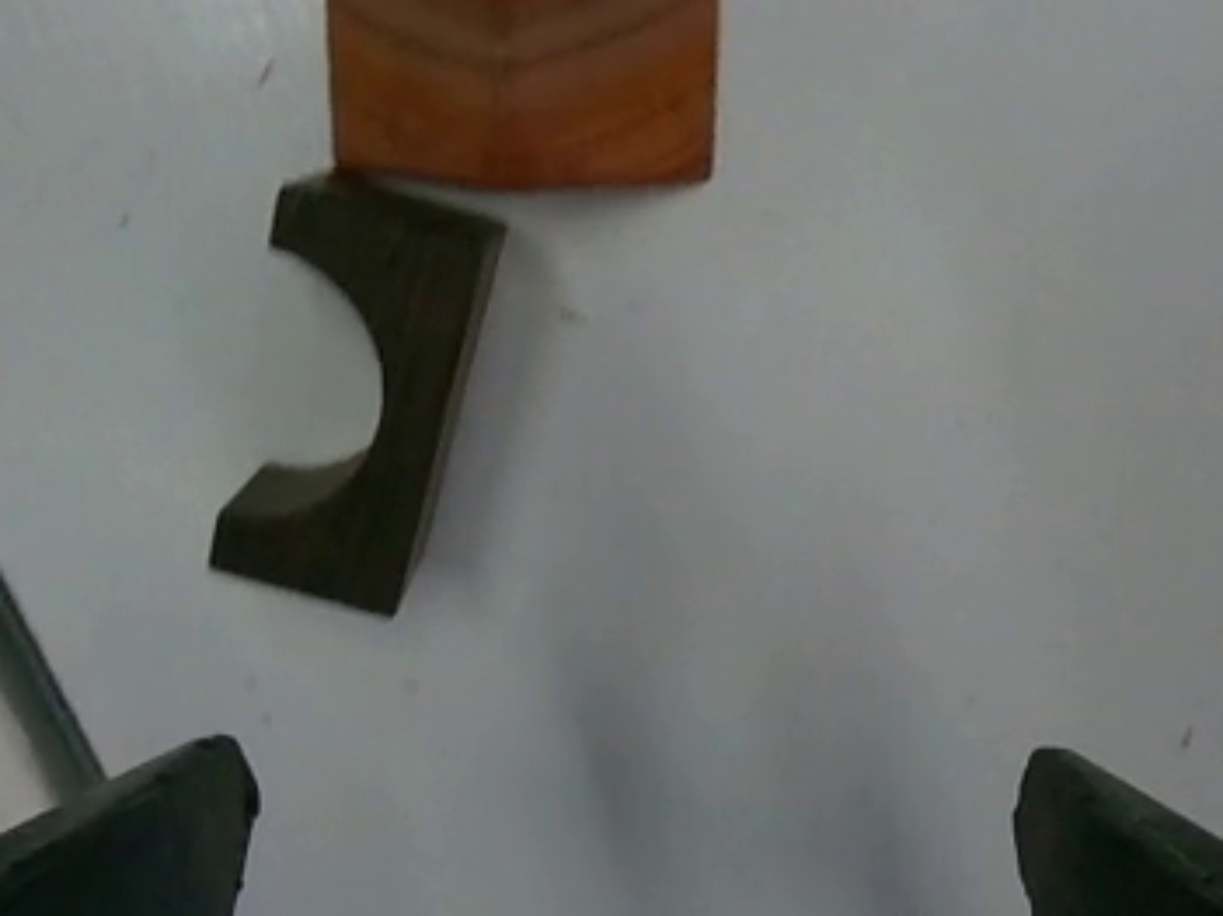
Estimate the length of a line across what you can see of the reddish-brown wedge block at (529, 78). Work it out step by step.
Actual size: about 5.8 cm
Endpoints: (332, 78), (716, 78)
Size in pixels = 716 - 332 = 384 px
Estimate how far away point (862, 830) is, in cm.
26.0
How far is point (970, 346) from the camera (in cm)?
22.7
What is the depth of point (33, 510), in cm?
23.6
